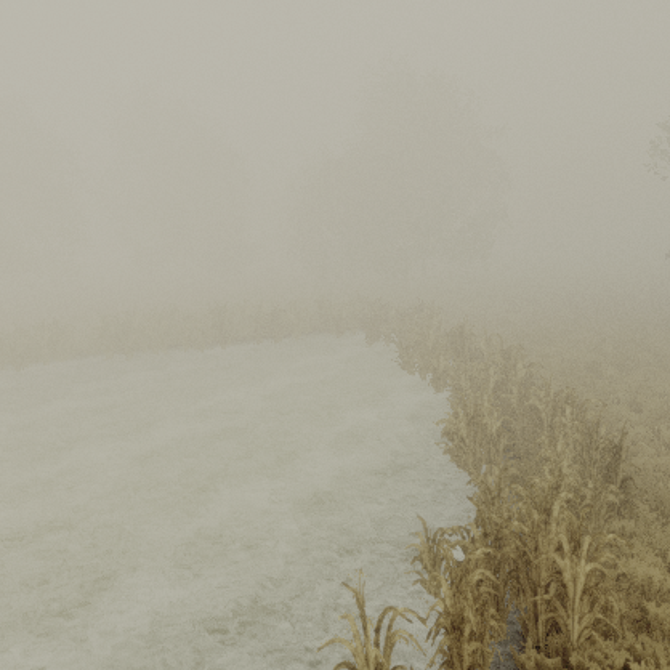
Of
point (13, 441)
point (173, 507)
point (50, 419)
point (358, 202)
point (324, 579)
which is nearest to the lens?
point (324, 579)

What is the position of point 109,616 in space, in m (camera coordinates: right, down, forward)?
(-3.46, 4.36, 8.69)

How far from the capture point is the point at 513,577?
22.1 feet

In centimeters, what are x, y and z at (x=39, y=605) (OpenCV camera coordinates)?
(-475, 435, 914)

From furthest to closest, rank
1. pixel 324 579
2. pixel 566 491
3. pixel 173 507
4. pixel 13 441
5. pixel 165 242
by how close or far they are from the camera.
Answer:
pixel 165 242
pixel 13 441
pixel 173 507
pixel 324 579
pixel 566 491

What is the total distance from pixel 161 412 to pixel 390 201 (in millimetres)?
30062

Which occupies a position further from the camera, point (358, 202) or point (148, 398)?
point (358, 202)

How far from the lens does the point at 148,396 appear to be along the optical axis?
62.6 ft

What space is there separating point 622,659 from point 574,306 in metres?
26.5

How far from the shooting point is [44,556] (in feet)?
34.3

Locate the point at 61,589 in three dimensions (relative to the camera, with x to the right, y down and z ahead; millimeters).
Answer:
(-4583, 4272, 9494)

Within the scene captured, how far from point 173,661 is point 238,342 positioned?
19066mm

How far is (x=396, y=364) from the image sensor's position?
836 inches

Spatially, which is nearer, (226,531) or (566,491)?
(566,491)

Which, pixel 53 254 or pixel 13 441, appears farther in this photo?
pixel 53 254

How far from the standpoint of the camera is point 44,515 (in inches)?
470

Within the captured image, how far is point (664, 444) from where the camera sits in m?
11.5

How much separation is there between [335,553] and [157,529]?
12.8 ft

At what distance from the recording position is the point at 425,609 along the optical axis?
781 centimetres

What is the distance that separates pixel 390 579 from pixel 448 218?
1343 inches

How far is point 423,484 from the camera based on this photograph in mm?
11526
